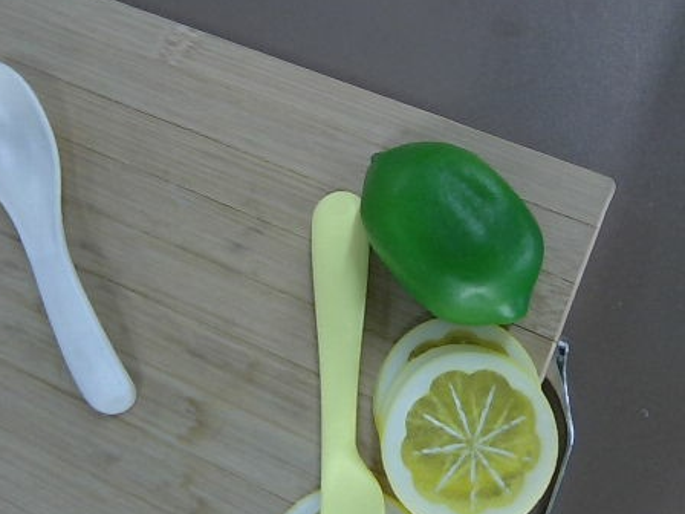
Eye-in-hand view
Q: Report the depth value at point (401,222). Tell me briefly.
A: I'd say 22.8 centimetres.
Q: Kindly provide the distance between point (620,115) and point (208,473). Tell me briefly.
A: Best guess: 21.2 centimetres.
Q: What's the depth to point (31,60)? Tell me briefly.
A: 31.4 centimetres.
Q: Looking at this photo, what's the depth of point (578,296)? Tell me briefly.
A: That's 26.9 centimetres.
